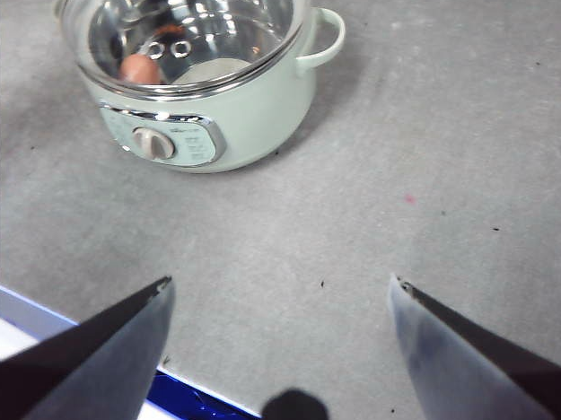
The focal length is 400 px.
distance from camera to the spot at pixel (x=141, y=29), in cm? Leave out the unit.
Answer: 44.8
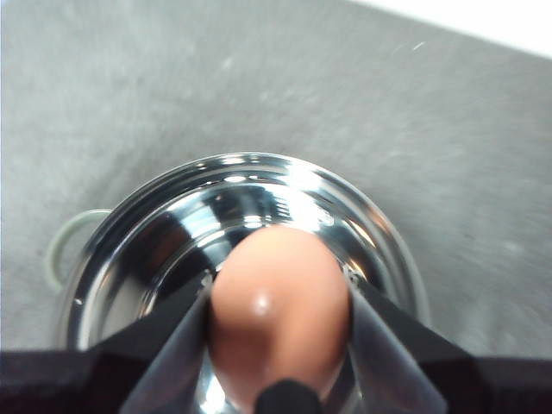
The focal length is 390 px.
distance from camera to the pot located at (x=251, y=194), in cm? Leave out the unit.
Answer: 29.2
